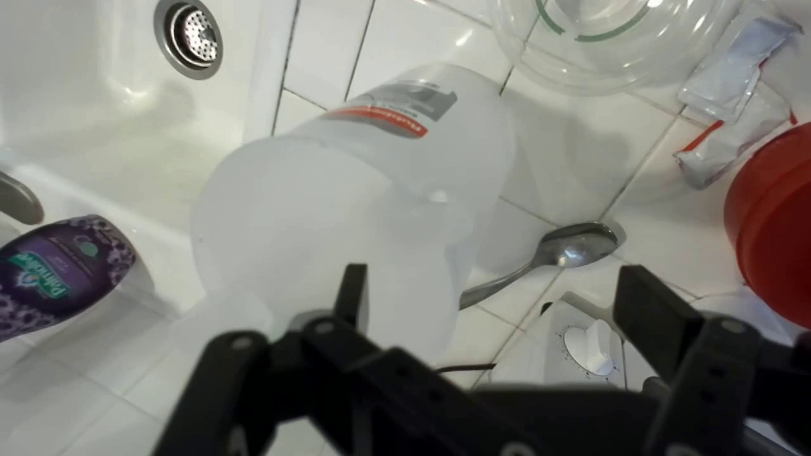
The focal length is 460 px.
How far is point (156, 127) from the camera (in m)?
0.698
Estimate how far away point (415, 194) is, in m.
0.165
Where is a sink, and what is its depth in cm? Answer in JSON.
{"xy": [114, 127], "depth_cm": 67.7}
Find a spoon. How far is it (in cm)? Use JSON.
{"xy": [573, 246], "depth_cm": 35.2}
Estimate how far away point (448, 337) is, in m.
0.192
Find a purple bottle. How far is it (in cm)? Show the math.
Position in the image: (64, 275)
Edges: (45, 224), (74, 316)
Size in pixels = sqrt((74 - 45)^2 + (316 - 224)^2) = 96 px
Actual size ≈ 10.8 cm
Distance = focal length * actual size / size in pixels = 460 * 10.8 / 96 = 51.8 cm
